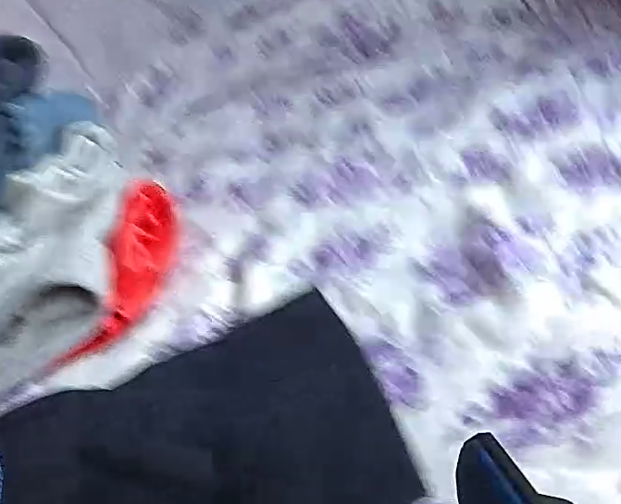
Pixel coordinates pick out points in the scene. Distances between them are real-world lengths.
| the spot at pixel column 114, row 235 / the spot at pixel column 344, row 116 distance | 23.1 centimeters |
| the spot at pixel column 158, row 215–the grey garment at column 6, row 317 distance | 14.7 centimeters |
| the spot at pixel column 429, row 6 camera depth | 57.4 centimeters |
